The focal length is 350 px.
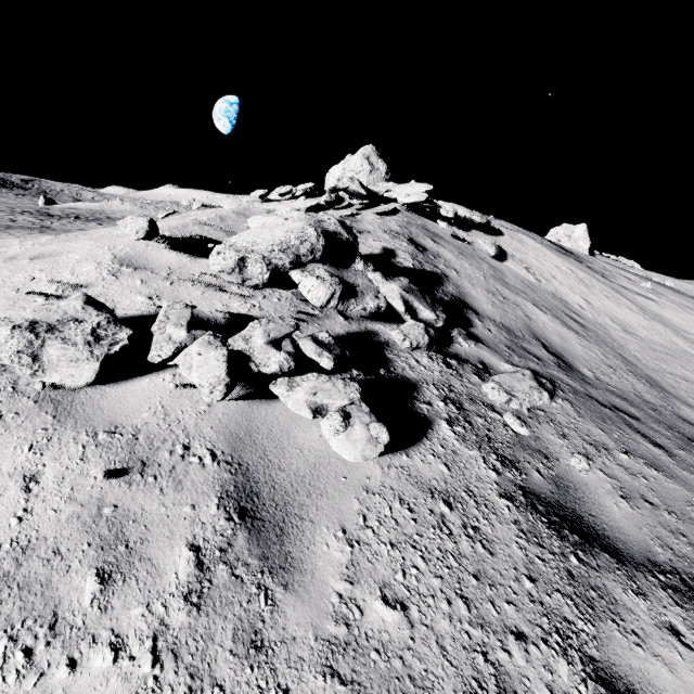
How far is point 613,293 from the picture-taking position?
1204 centimetres

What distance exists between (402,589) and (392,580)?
73mm

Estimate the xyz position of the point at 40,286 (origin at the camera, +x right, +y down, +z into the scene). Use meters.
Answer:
(-3.23, -0.63, 3.66)

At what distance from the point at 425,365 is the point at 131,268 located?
12.3ft

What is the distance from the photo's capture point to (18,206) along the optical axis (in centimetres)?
3750

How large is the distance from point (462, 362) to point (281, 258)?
2.57 metres

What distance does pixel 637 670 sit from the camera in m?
1.99

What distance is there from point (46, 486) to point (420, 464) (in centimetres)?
250

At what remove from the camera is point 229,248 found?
11.9 feet

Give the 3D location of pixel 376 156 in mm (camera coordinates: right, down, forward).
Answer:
(1495, -9538, 17391)

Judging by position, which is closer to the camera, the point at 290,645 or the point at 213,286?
the point at 290,645

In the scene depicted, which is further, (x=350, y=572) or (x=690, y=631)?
(x=690, y=631)

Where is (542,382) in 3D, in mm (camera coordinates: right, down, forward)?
(2558, 461, 4535)

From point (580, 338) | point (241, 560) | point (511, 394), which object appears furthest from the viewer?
point (580, 338)

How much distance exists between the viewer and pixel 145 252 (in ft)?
15.2

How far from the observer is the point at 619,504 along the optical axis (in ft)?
10.1

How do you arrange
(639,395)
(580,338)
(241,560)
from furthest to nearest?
(580,338), (639,395), (241,560)

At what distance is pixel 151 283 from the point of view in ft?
13.3

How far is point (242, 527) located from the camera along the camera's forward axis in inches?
81.4

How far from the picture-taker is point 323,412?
2705mm

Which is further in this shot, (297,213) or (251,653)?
(297,213)

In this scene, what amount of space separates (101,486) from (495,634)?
2.45 metres

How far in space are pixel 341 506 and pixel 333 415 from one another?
0.63m
